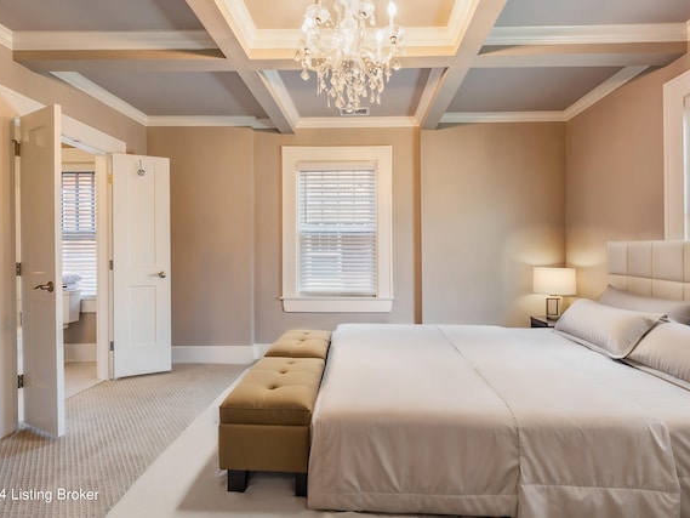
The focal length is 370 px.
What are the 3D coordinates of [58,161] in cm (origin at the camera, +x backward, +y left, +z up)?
(-242, 185, 63)

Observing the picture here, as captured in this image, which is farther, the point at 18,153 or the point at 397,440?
the point at 18,153

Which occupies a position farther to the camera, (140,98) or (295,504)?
(140,98)

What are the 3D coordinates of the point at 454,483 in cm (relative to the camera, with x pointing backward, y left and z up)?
(-150, -44, -91)

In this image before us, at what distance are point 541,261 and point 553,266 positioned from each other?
0.47ft

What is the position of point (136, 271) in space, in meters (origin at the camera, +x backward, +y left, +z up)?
(-3.71, 2.07, -0.12)

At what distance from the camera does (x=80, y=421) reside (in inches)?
106

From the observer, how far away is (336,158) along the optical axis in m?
4.16

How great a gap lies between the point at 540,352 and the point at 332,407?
1465 mm

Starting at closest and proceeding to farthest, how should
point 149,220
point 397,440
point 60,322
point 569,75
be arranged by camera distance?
point 397,440 → point 60,322 → point 569,75 → point 149,220

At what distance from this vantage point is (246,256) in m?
4.15

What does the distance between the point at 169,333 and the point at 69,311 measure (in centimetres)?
116

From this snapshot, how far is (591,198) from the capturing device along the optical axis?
353 cm

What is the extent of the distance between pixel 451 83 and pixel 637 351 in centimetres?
225

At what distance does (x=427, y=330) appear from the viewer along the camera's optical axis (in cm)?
296

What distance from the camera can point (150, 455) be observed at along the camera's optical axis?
2214 millimetres

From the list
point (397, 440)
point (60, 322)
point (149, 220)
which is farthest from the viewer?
point (149, 220)

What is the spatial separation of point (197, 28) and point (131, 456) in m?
2.71

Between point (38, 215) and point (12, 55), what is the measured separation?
3.77 ft

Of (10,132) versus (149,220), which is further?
(149,220)

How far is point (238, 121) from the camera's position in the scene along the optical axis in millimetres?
4100

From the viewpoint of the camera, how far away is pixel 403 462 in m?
1.52

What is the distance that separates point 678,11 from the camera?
2.27 m
